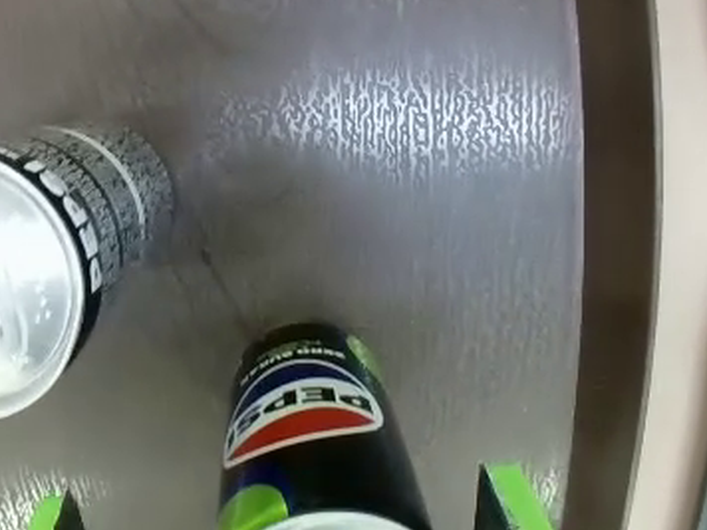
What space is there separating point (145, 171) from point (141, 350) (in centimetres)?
7.6

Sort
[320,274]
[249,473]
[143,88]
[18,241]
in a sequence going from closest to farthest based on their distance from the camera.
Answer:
[18,241] < [249,473] < [143,88] < [320,274]

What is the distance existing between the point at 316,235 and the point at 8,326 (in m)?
0.134

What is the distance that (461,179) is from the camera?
24.2 cm

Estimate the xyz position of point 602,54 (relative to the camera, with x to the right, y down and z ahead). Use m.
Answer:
(0.087, -0.071, 0.231)

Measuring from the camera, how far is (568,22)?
0.232 metres

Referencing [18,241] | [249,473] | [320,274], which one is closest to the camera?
[18,241]

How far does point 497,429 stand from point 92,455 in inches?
6.08

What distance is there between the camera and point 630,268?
241mm

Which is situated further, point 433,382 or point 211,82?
point 433,382

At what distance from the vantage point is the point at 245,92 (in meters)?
0.228

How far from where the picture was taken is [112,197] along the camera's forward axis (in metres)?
0.151

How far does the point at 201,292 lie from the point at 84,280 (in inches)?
4.87

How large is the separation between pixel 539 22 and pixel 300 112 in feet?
0.286

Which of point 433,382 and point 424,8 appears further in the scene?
point 433,382

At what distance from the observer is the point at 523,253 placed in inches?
9.83

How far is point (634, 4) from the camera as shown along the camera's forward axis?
8.53 inches

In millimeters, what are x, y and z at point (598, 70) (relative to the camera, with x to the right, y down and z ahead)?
(86, -66, 233)

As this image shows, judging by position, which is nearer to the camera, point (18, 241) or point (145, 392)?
point (18, 241)

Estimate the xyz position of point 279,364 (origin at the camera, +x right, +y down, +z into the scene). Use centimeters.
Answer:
(-2.1, 2.9, 20.8)

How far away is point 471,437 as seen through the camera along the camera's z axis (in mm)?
266

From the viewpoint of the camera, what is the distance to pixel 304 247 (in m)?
0.242

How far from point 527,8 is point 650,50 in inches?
1.72
